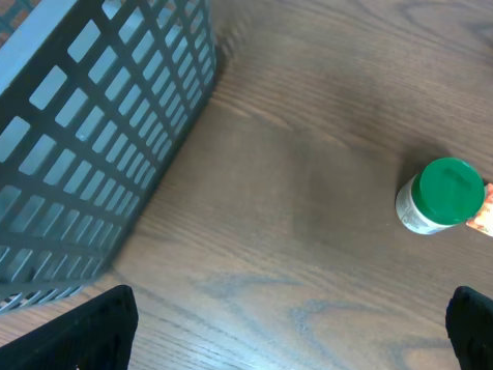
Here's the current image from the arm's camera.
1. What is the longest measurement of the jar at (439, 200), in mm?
Looks like 96 mm.
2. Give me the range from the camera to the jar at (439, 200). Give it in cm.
I'd say 33.0 cm.
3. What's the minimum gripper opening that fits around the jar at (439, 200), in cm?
It measures about 6.1 cm.
